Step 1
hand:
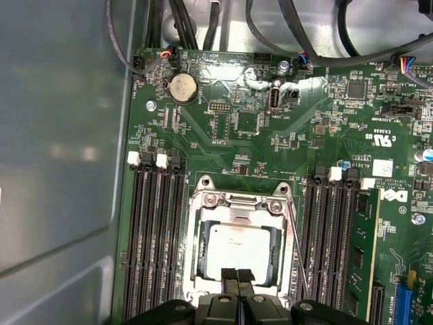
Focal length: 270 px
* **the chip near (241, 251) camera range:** 18.5 centimeters.
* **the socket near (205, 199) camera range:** 18.9 centimeters.
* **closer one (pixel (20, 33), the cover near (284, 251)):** Pixel (20, 33).
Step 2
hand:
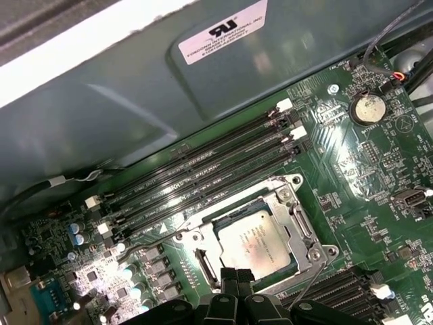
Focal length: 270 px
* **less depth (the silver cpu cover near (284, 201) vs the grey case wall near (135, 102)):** The grey case wall.
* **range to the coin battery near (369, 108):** 18.1 centimeters.
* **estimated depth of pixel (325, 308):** 9.5 centimeters.
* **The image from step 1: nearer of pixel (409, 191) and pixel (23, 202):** Pixel (23, 202).
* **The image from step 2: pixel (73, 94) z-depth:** 8.2 centimeters.
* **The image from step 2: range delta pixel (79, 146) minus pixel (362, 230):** -5.9 centimeters.
